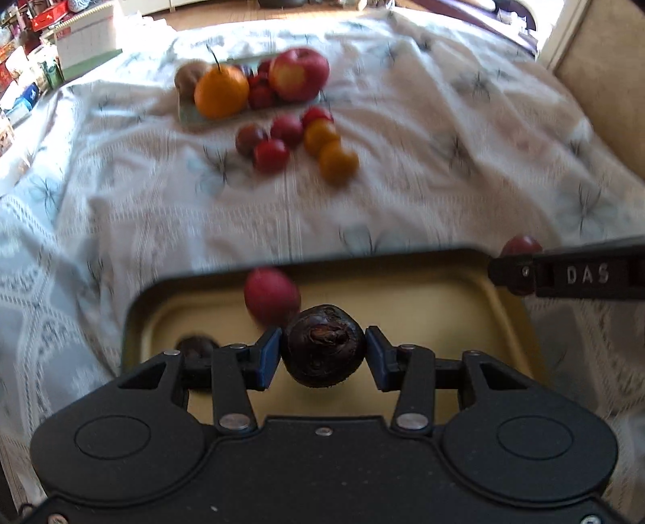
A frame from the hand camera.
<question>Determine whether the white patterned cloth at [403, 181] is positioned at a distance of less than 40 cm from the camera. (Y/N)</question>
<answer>Y</answer>
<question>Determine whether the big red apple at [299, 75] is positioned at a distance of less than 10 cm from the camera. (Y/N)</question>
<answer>N</answer>
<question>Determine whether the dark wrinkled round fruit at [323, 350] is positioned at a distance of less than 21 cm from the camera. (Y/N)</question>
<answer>Y</answer>
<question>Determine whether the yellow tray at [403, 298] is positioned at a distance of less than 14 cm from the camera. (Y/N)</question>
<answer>N</answer>
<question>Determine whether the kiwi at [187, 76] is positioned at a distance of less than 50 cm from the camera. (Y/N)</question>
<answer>Y</answer>
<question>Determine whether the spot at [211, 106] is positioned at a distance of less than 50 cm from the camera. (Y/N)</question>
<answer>Y</answer>
